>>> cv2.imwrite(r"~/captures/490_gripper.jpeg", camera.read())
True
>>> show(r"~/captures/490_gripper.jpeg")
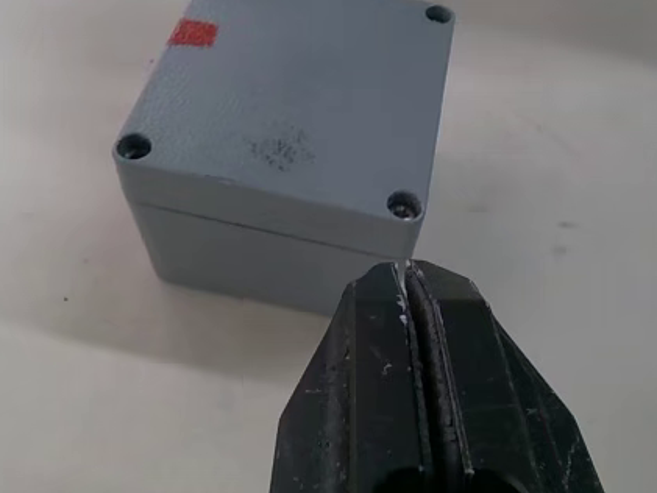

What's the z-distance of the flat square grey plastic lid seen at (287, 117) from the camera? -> The range from the camera to the flat square grey plastic lid seen at (287, 117) is 6 inches.
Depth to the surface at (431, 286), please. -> Along the camera's viewing axis, the surface at (431, 286) is 3 inches out.
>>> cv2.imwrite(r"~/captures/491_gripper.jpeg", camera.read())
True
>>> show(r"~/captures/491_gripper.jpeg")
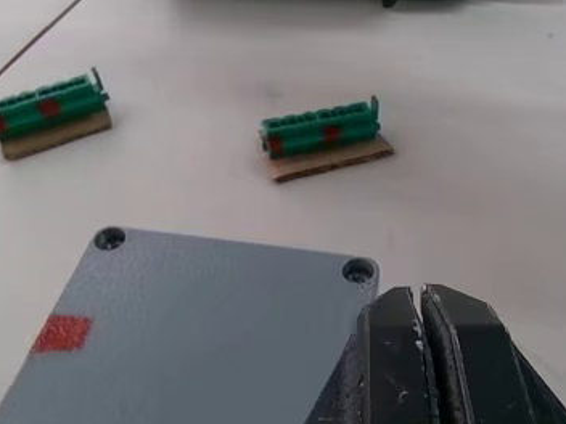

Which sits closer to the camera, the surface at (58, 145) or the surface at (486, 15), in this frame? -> Of the two, the surface at (58, 145) and the surface at (486, 15), the one nearest the camera is the surface at (58, 145).
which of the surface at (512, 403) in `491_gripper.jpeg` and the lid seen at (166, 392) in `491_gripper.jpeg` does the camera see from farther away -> Of the surface at (512, 403) in `491_gripper.jpeg` and the lid seen at (166, 392) in `491_gripper.jpeg`, the more remote from the camera is the lid seen at (166, 392) in `491_gripper.jpeg`.
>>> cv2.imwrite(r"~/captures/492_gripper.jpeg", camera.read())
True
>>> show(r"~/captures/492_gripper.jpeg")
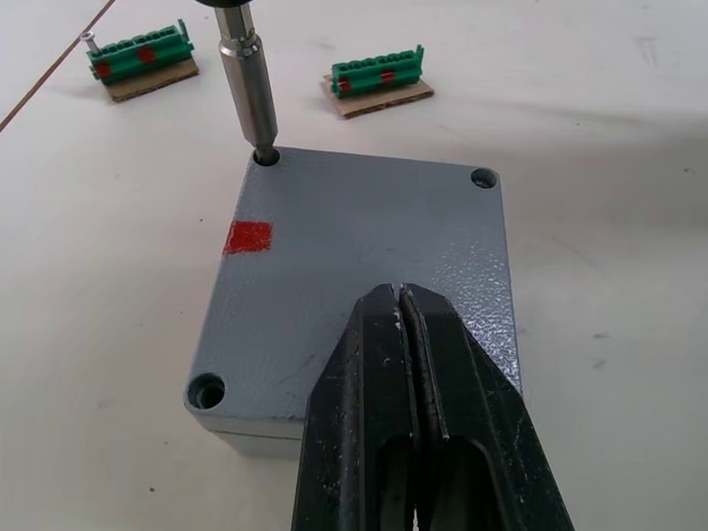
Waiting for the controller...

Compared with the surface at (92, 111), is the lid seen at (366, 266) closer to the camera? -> Yes
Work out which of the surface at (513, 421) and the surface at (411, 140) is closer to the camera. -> Of the surface at (513, 421) and the surface at (411, 140), the camera is closer to the surface at (513, 421).
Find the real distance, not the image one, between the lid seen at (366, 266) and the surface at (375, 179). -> Going straight from the lid seen at (366, 266) to the surface at (375, 179) covers 1 inch.
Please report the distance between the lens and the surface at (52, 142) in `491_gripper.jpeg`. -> In camera coordinates, the surface at (52, 142) in `491_gripper.jpeg` has a depth of 11 inches.
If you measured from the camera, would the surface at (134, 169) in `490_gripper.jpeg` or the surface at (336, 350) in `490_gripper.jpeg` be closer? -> When the surface at (134, 169) in `490_gripper.jpeg` and the surface at (336, 350) in `490_gripper.jpeg` are compared by distance to the camera, the closer is the surface at (336, 350) in `490_gripper.jpeg`.
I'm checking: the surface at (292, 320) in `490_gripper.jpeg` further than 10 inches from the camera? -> No
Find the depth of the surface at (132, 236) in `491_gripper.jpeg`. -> The distance between the lens and the surface at (132, 236) in `491_gripper.jpeg` is 6 inches.
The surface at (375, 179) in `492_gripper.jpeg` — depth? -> Seen from the camera, the surface at (375, 179) in `492_gripper.jpeg` lies at a depth of 5 inches.
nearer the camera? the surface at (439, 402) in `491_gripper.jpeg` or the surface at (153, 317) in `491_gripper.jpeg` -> From the camera's viewpoint, the closer of the surface at (439, 402) in `491_gripper.jpeg` and the surface at (153, 317) in `491_gripper.jpeg` is the surface at (439, 402) in `491_gripper.jpeg`.
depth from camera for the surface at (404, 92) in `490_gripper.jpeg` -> From the lens, the surface at (404, 92) in `490_gripper.jpeg` is about 6 inches away.
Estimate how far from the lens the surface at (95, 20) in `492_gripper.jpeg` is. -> The camera is separated from the surface at (95, 20) in `492_gripper.jpeg` by 10 inches.
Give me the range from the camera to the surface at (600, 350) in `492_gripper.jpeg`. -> In camera coordinates, the surface at (600, 350) in `492_gripper.jpeg` has a depth of 6 inches.
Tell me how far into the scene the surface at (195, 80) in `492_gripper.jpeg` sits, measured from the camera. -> The surface at (195, 80) in `492_gripper.jpeg` has a depth from the camera of 9 inches.
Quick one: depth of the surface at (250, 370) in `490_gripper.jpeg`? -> Along the camera's viewing axis, the surface at (250, 370) in `490_gripper.jpeg` is 7 inches out.
